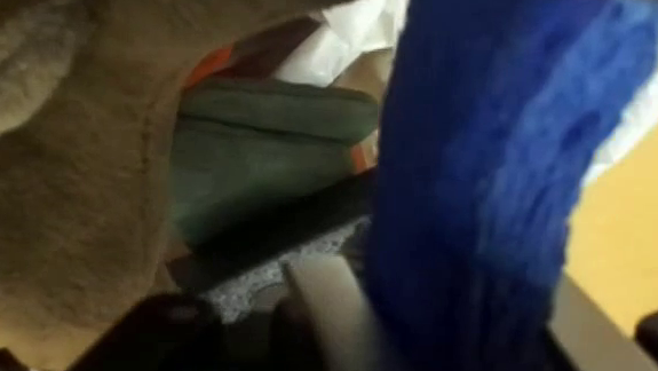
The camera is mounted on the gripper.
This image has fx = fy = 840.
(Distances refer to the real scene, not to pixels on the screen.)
Straight-line distance, the point at x=461, y=151 to the point at x=76, y=45: 6.3 cm.
Straight-line distance, the blue sponge @ x=491, y=115 to the point at x=496, y=265: 1.9 cm.
Straight-line distance, the point at x=245, y=24 to the point at x=588, y=339: 7.1 cm.
Straight-line distance, the point at x=190, y=187 to the point at x=489, y=286: 14.2 cm.
